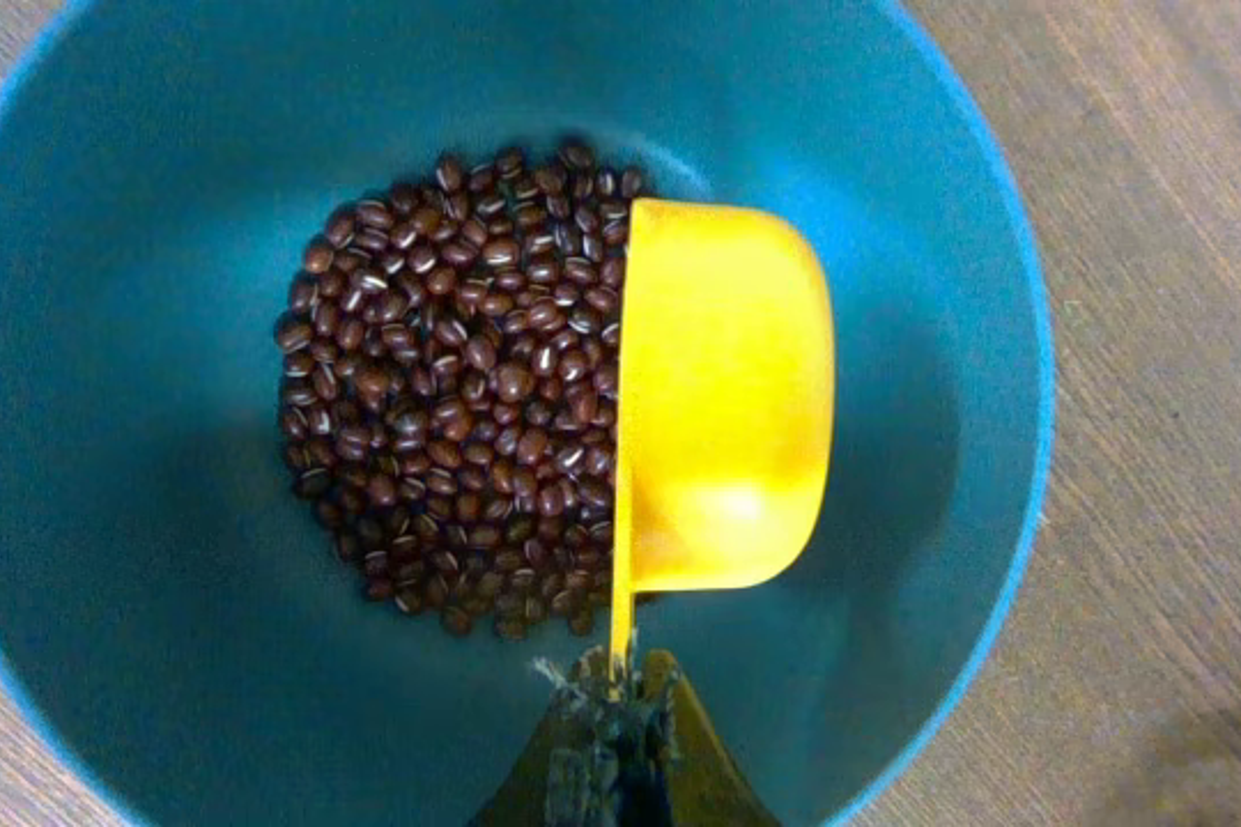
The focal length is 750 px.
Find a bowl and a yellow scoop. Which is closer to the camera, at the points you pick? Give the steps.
Bowl: at (235, 692), depth ≈ 13.3 cm
Yellow scoop: at (725, 318), depth ≈ 10.4 cm
Compare the depths: 10.4 < 13.3
Answer: yellow scoop
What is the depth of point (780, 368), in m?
0.10
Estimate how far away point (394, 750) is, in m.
0.14
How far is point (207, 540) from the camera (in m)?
0.14
